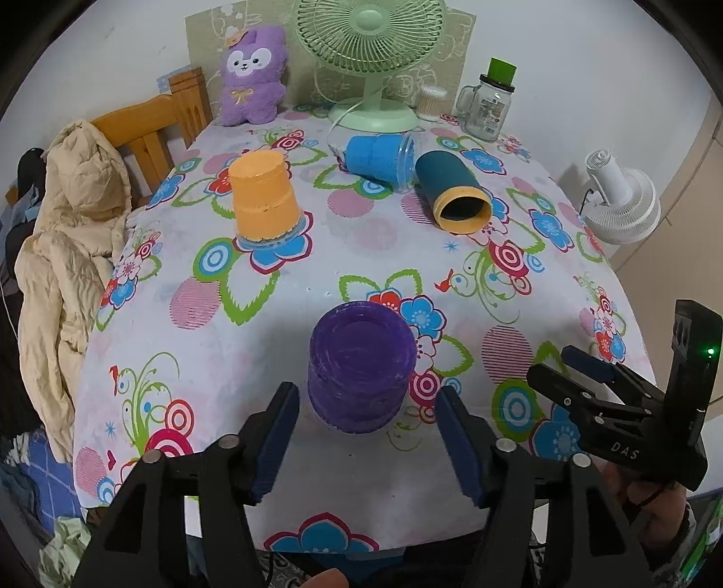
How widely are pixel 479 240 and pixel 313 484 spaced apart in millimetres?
292

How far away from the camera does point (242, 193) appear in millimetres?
219

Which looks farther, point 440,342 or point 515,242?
point 515,242

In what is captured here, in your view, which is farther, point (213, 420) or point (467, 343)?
point (467, 343)

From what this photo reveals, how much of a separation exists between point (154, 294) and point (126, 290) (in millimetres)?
50

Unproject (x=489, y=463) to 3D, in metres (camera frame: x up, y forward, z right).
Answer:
(-0.048, 0.063, 0.037)

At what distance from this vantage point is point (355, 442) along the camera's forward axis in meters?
0.175

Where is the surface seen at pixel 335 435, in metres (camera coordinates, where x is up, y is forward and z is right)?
(-0.099, 0.177, -0.018)

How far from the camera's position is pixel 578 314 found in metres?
0.252

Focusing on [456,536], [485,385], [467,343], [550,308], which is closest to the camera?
[456,536]

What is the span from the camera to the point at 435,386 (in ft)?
0.663

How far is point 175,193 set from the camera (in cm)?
31.9

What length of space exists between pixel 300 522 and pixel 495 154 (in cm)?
60.4

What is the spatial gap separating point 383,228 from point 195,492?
10.88 inches

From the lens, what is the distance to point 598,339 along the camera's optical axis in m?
0.236

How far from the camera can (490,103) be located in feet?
1.327

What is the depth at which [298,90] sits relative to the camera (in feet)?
1.585

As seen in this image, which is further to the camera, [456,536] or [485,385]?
[485,385]

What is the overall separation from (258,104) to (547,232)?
53.5cm

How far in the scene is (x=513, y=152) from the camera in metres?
0.471

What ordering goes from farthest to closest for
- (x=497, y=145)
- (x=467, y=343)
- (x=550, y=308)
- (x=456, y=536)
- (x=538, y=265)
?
(x=497, y=145), (x=538, y=265), (x=550, y=308), (x=467, y=343), (x=456, y=536)

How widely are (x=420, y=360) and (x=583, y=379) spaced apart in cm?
18.3

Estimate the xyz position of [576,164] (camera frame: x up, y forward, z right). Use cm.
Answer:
(43.9, 63.1, 69.2)
